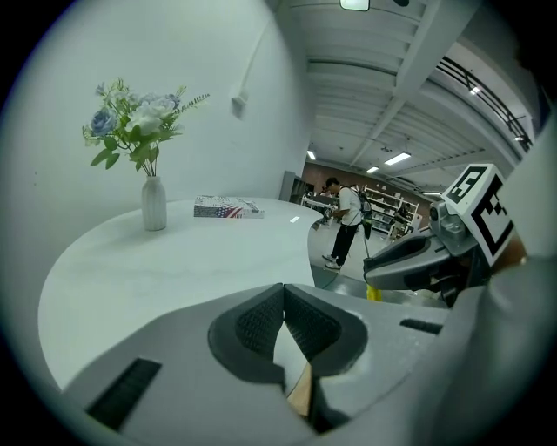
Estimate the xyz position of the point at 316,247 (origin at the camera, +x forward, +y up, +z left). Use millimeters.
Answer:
(2626, -562, -731)

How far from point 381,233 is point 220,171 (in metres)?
5.719

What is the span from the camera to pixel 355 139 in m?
2.894

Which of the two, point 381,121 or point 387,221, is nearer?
point 381,121

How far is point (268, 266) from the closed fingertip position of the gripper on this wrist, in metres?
0.150

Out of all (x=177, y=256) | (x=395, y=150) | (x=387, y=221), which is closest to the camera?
(x=177, y=256)

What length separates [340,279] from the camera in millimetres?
1435

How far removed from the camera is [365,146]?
2.862 metres

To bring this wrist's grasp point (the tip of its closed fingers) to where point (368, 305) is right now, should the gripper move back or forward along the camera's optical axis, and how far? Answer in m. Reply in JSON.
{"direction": "back", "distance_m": 0.053}

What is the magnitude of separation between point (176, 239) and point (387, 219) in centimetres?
582.6

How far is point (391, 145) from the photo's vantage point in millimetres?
2385

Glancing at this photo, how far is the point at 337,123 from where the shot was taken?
247.2 centimetres

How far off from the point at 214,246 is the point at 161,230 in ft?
0.494

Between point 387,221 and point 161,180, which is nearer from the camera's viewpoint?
point 161,180

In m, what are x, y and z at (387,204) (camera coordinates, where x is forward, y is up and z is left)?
(4.060, 0.603, -3.946)

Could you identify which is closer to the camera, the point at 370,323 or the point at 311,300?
the point at 370,323

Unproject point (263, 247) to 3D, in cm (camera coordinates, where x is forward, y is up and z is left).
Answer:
(31.4, -6.6, 4.3)

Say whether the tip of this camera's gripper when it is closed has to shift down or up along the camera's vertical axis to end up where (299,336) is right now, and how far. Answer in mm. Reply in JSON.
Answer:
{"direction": "down", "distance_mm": 30}

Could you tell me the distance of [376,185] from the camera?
4.097 m

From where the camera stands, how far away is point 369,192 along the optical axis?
4271 mm

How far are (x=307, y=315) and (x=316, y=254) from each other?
2.433m

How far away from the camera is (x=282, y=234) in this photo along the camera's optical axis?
0.412m

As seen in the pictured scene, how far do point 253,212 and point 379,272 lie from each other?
0.426m

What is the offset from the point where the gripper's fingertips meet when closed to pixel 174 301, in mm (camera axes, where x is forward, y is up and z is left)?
(16, -51, 145)

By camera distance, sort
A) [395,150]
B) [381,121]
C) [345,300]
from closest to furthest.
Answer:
[345,300] < [381,121] < [395,150]

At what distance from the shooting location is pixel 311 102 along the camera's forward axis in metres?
1.566

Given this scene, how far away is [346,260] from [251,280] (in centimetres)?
257.8
